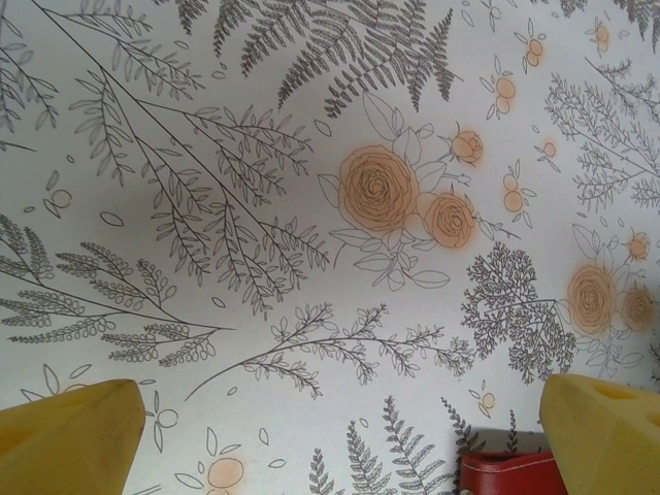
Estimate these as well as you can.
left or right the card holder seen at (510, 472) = Right
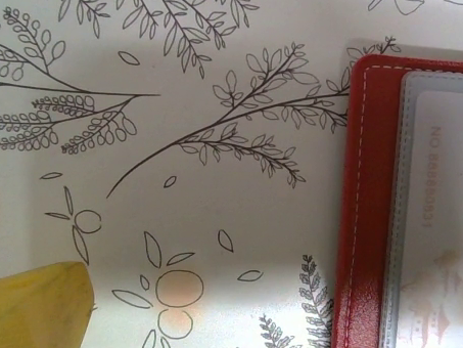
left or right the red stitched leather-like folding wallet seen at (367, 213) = Right
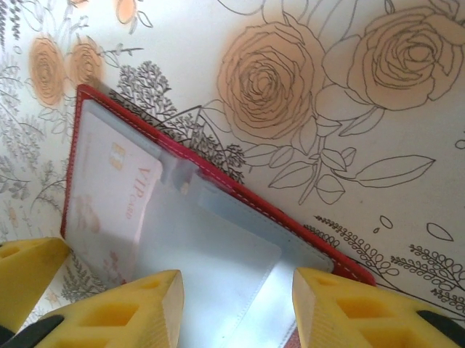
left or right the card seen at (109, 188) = Left
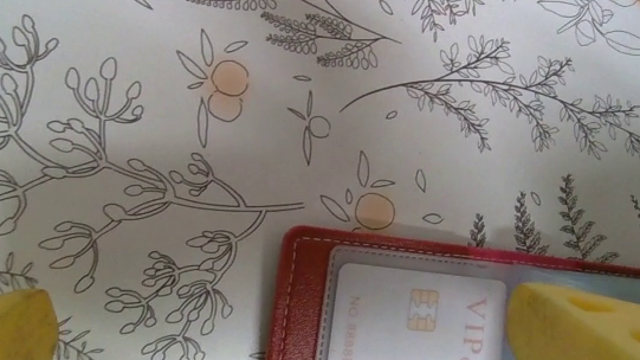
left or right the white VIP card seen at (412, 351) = Right
